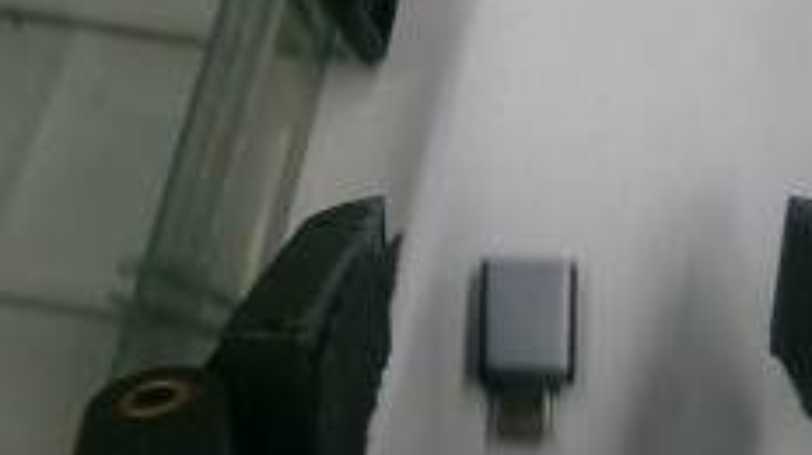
Along the viewing direction, how far away is the small adapter located at [526, 348]? Answer in a sentence.
Answer: It's 0.112 meters away.
What width must the gripper clear to close on the small adapter located at [526, 348]? Tell me briefly.
Answer: 0.014 meters
what length is the small adapter located at [526, 348]
Answer in a sentence.
Answer: It's 0.026 meters long.
